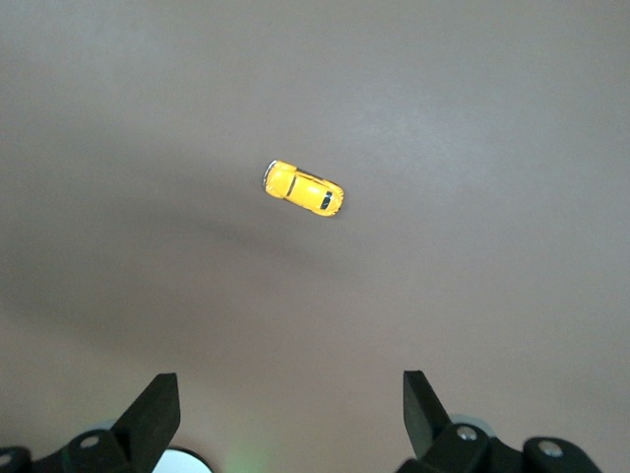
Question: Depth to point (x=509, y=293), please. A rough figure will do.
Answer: ~54 cm

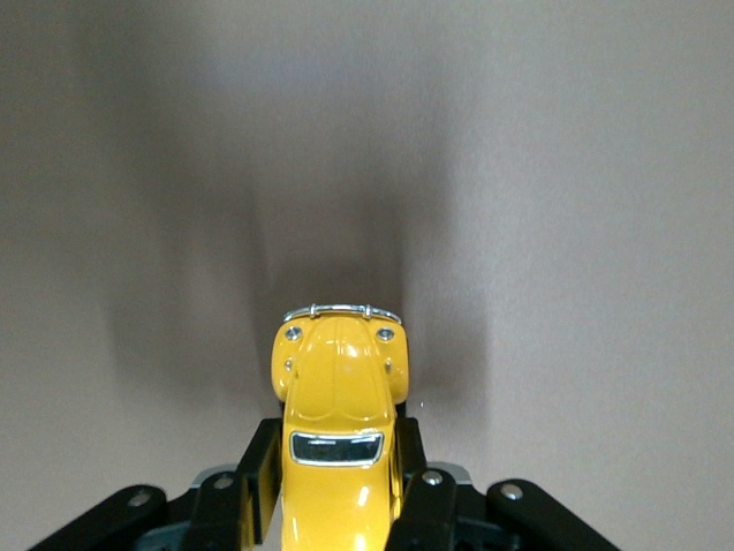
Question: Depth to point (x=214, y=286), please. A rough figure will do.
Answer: ~16 cm

